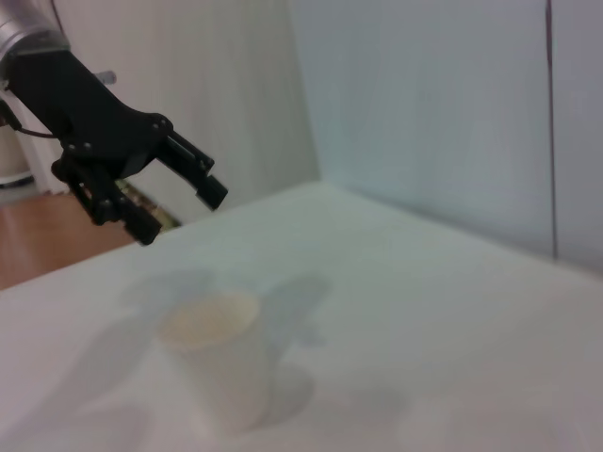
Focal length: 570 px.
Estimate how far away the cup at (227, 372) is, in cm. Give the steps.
Real size ≈ 9.2 cm
Opposite edges: (202, 300), (247, 428)
Size in pixels = √((247 - 202)² + (428 - 300)²) = 136 px
Depth = focal length × real size / size in pixels = 570 × 9.2 / 136 = 38.6 cm
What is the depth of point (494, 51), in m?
0.502
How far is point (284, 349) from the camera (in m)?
0.462
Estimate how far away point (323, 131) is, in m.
0.795
